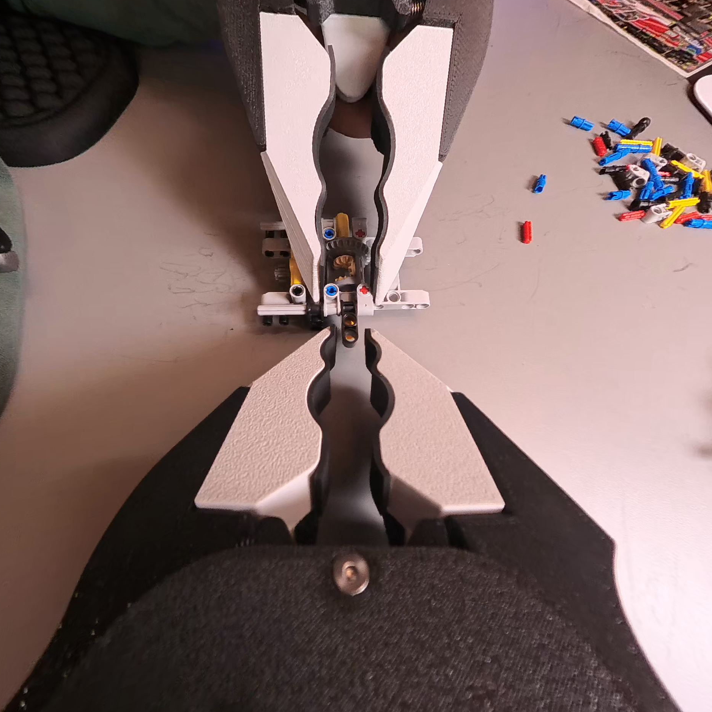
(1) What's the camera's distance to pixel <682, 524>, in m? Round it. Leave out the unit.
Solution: 0.14
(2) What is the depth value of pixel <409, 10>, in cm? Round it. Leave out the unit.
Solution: 11
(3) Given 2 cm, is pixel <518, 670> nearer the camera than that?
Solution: nope
